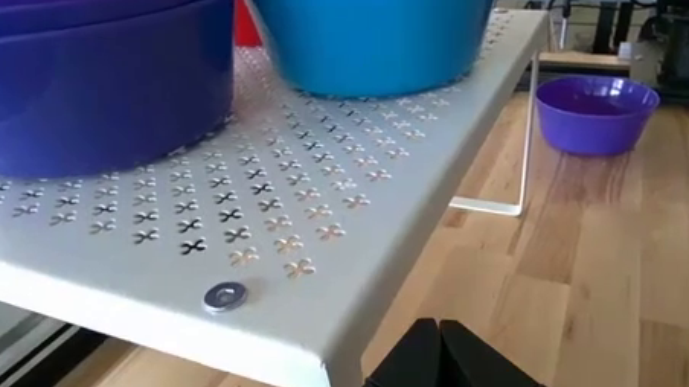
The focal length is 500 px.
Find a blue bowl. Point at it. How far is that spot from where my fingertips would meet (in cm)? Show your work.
Where the fingertips would meet: pixel (445, 346), depth ≈ 11.0 cm
Blue bowl: pixel (363, 37), depth ≈ 19.2 cm
Ahead = object depth - fingertip depth = 19.2 - 11.0 = 8.2 cm
Right of the fingertips ≈ -2.4 cm
Down from the fingertips ≈ -10.6 cm
Total distance = √(ahead² + right² + down²) = √(8.2² + (-2.4)² + (-10.6)²) = 13.6 cm
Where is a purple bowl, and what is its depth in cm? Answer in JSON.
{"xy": [615, 96], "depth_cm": 52.7}
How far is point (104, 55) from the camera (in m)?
0.146
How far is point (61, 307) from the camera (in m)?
0.129
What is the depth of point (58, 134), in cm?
15.5
